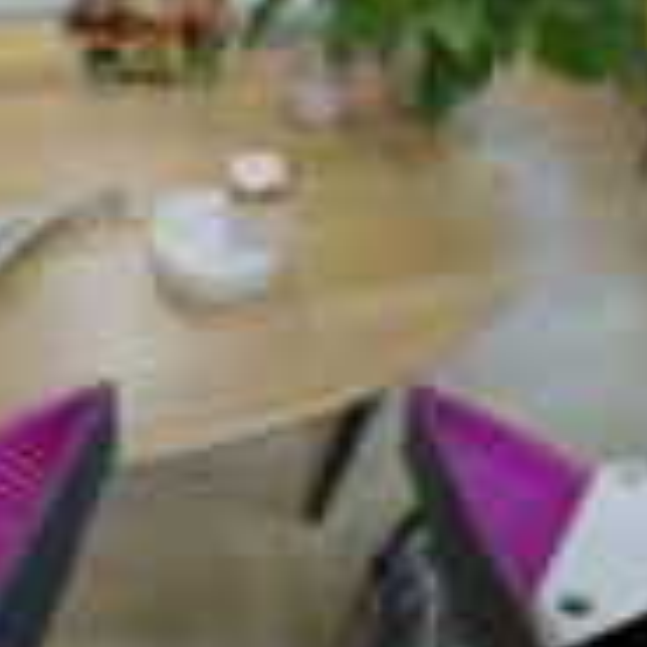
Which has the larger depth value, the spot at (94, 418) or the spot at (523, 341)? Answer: the spot at (523, 341)
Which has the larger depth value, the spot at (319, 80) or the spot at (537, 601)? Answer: the spot at (319, 80)
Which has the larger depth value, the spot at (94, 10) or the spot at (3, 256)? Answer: the spot at (94, 10)
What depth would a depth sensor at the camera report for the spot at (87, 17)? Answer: about 59.8 centimetres
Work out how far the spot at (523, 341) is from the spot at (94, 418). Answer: about 107.3 centimetres
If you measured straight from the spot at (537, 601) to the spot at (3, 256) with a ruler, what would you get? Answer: about 42.1 centimetres
